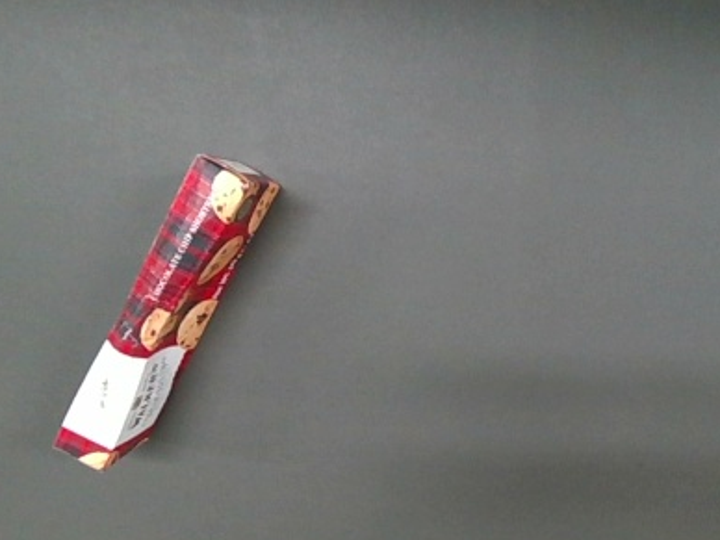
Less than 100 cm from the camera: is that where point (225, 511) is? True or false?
true
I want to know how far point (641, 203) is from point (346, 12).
From point (641, 203) to point (346, 12) it is 25.3 cm.
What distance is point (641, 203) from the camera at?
In this image, the depth of point (641, 203) is roughly 52.4 cm.
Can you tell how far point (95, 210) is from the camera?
Point (95, 210) has a depth from the camera of 54.2 cm.
